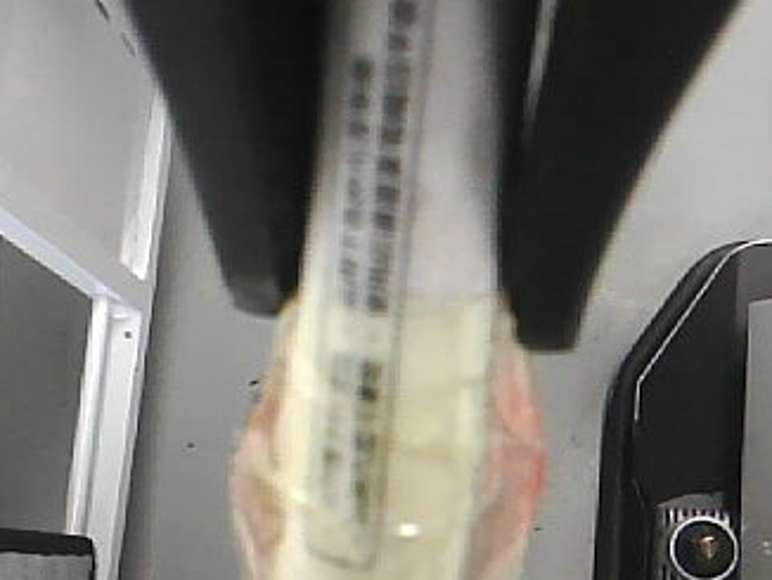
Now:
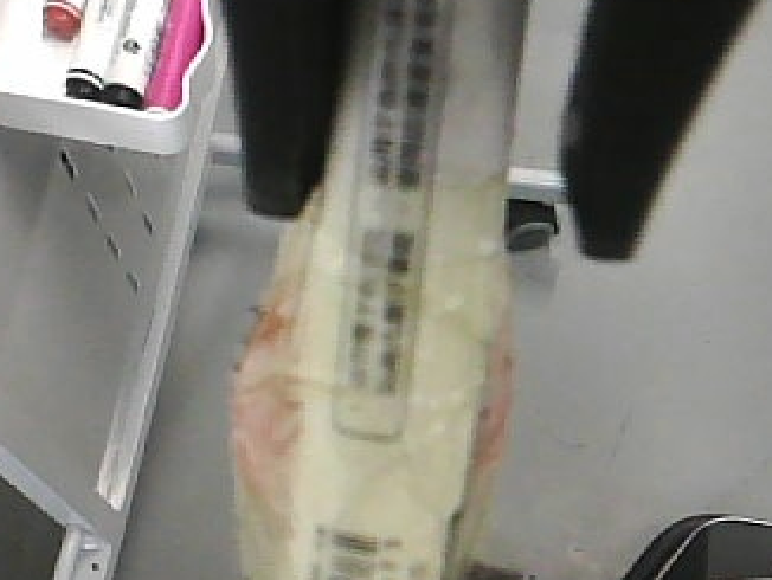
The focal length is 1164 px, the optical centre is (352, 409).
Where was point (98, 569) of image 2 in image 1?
[131, 337]
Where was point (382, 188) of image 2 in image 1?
moved
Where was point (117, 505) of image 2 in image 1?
[141, 275]
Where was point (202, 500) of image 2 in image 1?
hidden
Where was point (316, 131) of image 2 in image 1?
moved
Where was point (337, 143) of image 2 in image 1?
moved
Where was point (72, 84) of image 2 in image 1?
out of view
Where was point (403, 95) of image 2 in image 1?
moved
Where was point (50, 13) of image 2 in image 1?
out of view
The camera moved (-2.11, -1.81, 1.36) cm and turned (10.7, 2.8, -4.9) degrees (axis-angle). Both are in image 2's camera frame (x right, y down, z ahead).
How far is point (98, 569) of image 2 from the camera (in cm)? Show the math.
In image 1: (131, 337)
Lens distortion: small
Without the rotation = (131, 337) rotated by (-10.7, -2.8, 4.9) degrees = (68, 534)
Parallax in y = 534 - 569 = -35 px
Pixels from centre = 534 - 409 = 125 px
Depth = (focal length * move down - pixels from centre * move ahead) / parallax = (1164 * (-1.81) - 125 * 1.36) / (-35) = (-2106.84 - 170) / (-35) = -2276.84 / (-35) = 65.1 cm
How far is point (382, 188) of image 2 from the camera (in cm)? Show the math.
In image 1: it moved, so can't triangulate
Depth ~ 9.1 cm
